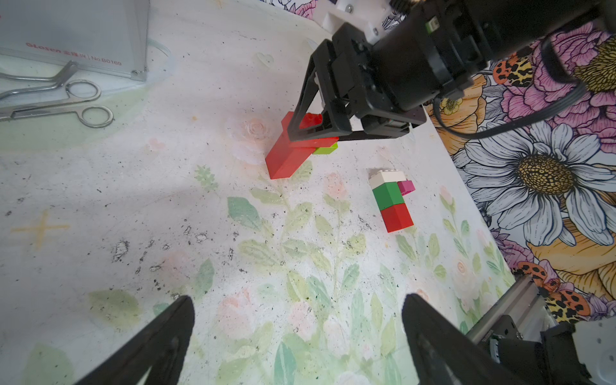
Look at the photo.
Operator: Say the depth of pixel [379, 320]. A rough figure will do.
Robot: About 12in
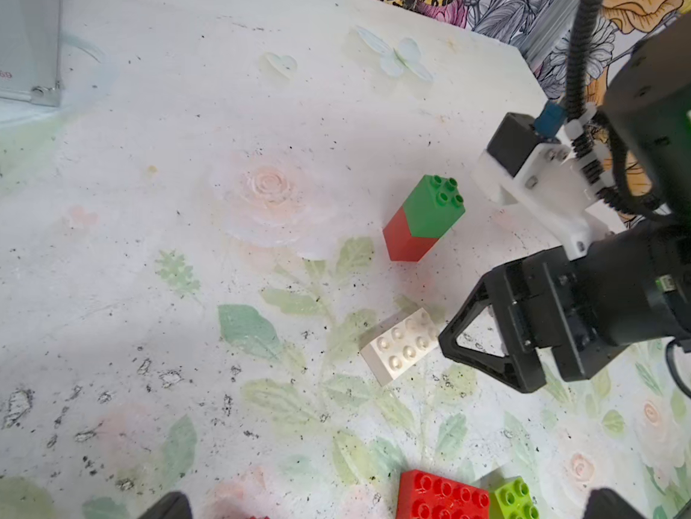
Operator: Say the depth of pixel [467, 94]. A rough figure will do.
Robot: About 23in
